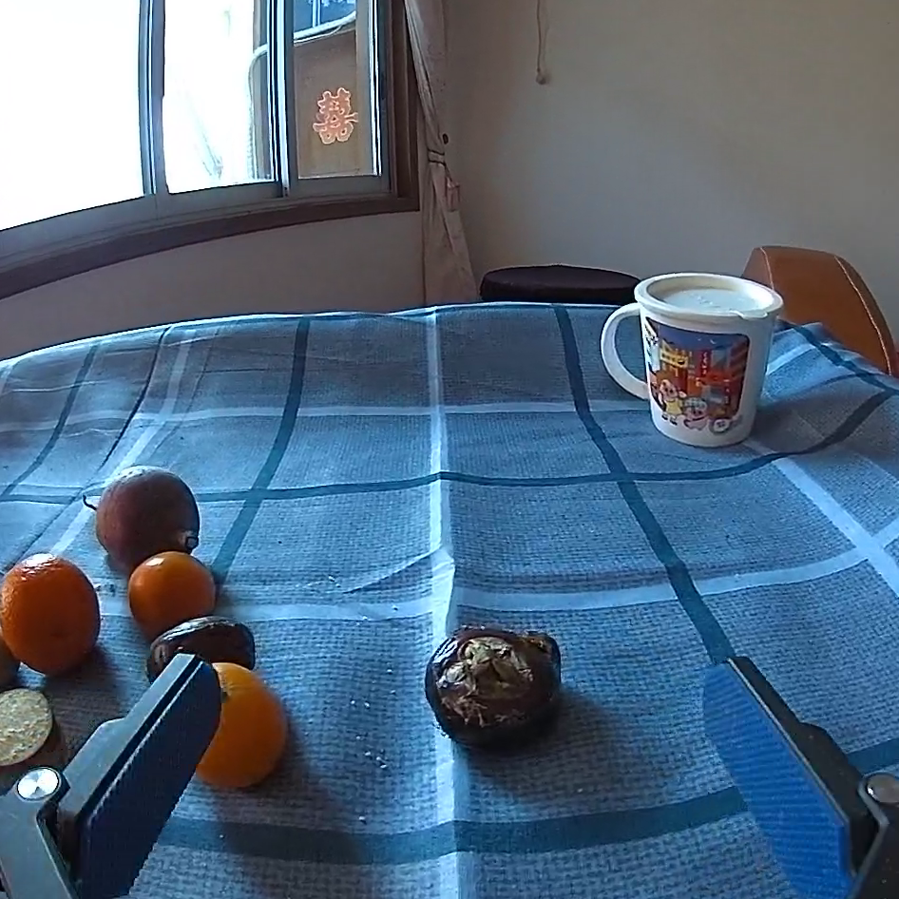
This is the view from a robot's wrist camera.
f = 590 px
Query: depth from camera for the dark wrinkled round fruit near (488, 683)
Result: About 6.5 in
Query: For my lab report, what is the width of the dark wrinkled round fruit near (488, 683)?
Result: About 1.6 in
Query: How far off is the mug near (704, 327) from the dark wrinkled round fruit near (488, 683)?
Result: About 9.8 in
